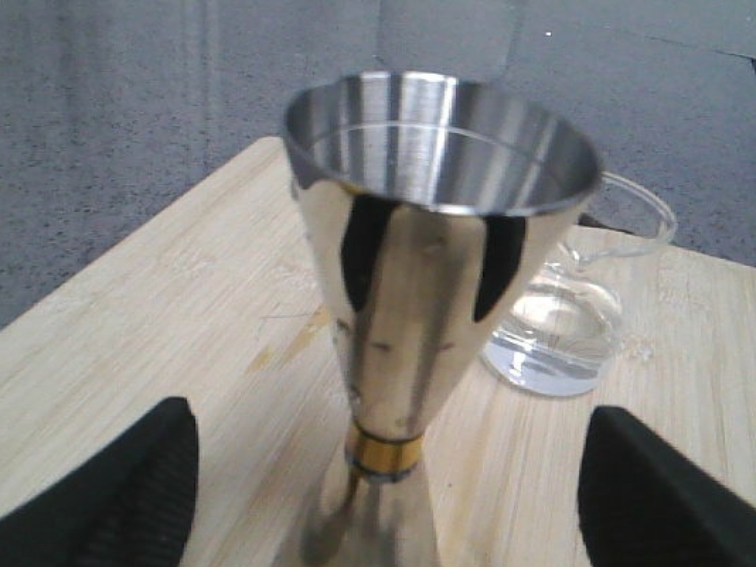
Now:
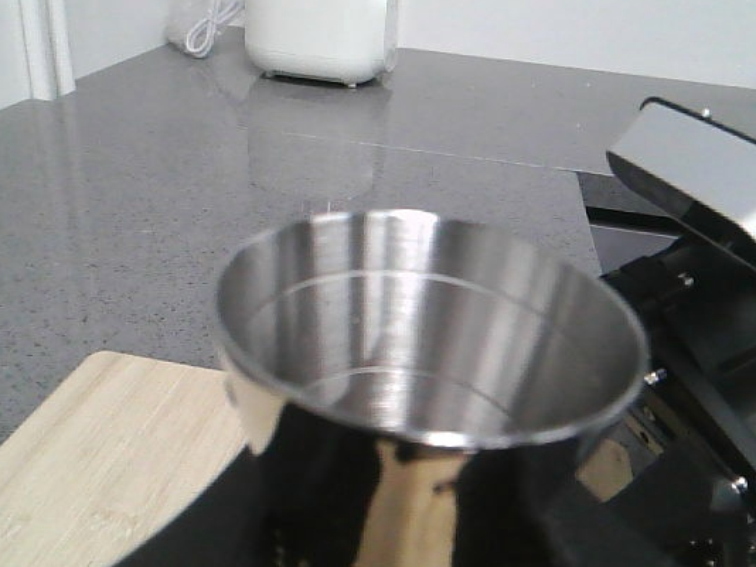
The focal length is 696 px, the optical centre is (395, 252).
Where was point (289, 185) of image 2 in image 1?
[438, 36]
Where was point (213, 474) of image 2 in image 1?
hidden
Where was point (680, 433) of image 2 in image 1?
out of view
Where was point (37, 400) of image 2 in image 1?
[206, 176]
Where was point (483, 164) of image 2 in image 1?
[644, 40]
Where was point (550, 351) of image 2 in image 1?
moved
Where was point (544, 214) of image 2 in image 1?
[716, 91]
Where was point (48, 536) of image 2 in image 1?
[234, 276]
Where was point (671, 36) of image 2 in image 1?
out of view
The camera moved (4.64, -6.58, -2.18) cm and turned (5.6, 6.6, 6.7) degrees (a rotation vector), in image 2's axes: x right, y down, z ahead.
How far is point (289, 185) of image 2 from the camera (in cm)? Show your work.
In image 1: (438, 36)
Lens distortion: small
Corrected for the turn = (438, 36) rotated by (-5.6, -6.6, -6.7) degrees = (337, 109)
Shift in y = 109 - 185 = -76 px
Pixels from centre = 109 - 252 = -143 px
Depth = (focal length * move down - pixels from centre * move ahead) / shift = (696 * (-6.58) - (-143) * (-2.18)) / (-76) = (-4579.68 - 311.74) / (-76) = -4891.42 / (-76) = 64.4 cm
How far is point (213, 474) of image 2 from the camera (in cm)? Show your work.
In image 1: hidden, so can't triangulate
Estimated depth: about 30.1 cm
